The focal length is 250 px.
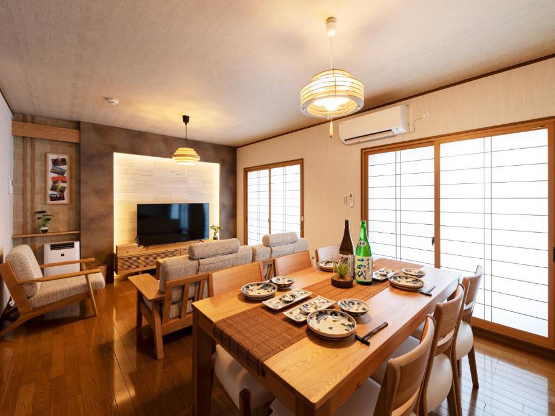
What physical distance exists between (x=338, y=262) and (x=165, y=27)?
2.16 meters

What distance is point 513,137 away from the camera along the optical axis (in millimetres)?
2485

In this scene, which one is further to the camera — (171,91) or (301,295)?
(171,91)

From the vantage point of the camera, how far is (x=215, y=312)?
1358 millimetres

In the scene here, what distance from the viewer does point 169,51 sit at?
2.20 meters

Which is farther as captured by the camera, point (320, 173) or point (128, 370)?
point (320, 173)

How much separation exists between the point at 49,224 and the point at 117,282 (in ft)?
4.56

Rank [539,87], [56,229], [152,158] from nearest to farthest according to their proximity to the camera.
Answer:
1. [539,87]
2. [56,229]
3. [152,158]

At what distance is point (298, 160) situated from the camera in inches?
179

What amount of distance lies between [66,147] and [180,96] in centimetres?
249

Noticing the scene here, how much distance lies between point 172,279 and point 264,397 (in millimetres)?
1289

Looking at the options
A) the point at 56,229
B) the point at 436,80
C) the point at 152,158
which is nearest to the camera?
the point at 436,80

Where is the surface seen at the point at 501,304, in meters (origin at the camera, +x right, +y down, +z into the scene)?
(2.23, 0.97, 2.56)

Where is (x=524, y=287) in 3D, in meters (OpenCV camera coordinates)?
(2.35, 0.76, 2.44)

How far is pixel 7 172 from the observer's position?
332 cm

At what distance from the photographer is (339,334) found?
1078 millimetres

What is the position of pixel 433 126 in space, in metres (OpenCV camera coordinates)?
(1.80, -0.94, 2.96)

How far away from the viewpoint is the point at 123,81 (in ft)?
9.05

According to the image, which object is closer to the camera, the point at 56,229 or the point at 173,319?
the point at 173,319

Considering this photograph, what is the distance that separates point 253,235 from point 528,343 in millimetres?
4579

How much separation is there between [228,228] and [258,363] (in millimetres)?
5184

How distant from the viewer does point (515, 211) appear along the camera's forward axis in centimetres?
249

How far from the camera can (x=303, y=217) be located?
4547 millimetres
